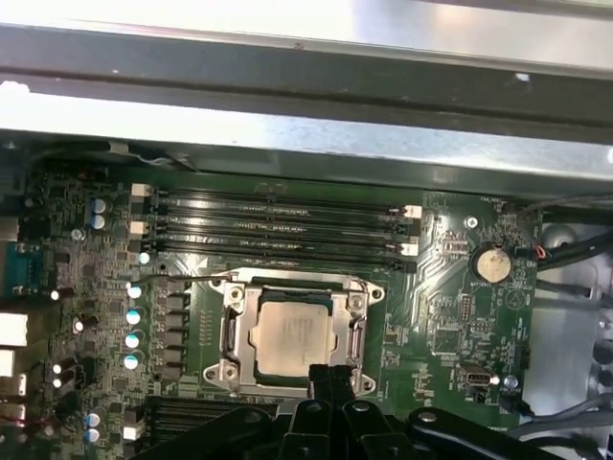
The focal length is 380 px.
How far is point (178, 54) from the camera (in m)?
0.07
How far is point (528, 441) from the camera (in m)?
0.24
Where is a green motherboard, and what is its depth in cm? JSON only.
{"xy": [107, 239], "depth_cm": 21.8}
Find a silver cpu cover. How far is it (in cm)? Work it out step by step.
Position in the image: (280, 330)
Edges: (221, 329), (364, 338)
Apparent size = √((364 − 221)² + (338 − 329)²) = 143 px
Physical size ≈ 8.2 cm
Depth = focal length × physical size ÷ apparent size = 380 × 8.2 ÷ 143 = 21.8 cm
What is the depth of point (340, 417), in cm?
11.5
